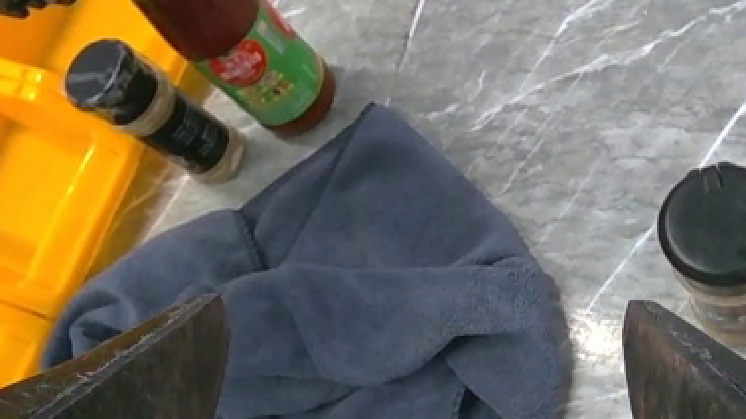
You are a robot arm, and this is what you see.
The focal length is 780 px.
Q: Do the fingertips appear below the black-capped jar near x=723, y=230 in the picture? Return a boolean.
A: true
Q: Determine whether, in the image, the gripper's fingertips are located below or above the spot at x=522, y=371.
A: above
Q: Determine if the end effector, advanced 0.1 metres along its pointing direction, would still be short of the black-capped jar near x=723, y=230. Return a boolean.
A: false
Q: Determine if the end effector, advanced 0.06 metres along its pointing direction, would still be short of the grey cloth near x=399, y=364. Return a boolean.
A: true
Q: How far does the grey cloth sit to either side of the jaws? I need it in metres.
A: left 0.017 metres
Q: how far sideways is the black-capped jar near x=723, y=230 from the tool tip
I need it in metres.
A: right 0.092 metres
